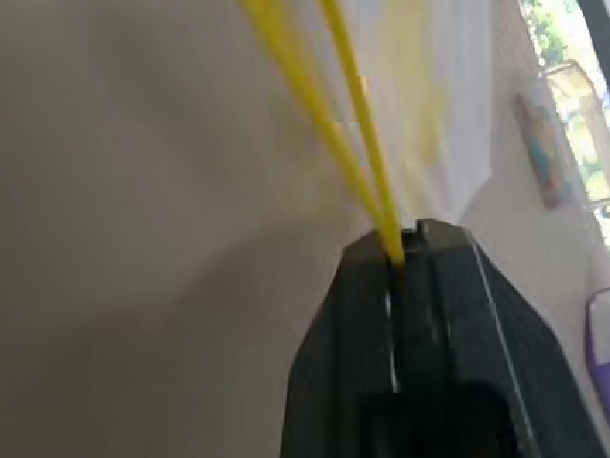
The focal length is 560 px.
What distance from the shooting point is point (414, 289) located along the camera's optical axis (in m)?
0.07

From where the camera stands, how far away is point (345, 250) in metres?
0.08

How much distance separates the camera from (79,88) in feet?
0.28

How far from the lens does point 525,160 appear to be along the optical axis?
34.1cm

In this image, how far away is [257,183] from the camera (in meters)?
0.11

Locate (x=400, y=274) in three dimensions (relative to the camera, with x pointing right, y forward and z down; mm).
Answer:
(13, 74, 6)

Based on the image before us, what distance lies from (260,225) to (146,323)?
0.03 m

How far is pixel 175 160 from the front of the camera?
0.308 ft

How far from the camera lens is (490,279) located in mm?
72

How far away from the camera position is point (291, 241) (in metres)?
0.11

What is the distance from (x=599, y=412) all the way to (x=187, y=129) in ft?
1.03

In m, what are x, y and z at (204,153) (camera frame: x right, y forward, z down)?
(-0.017, 0.099, -0.013)

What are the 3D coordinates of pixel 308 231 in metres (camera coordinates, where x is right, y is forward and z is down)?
(0.001, 0.101, 0.000)

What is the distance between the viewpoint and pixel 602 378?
31.0 centimetres

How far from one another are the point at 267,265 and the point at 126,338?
31 millimetres
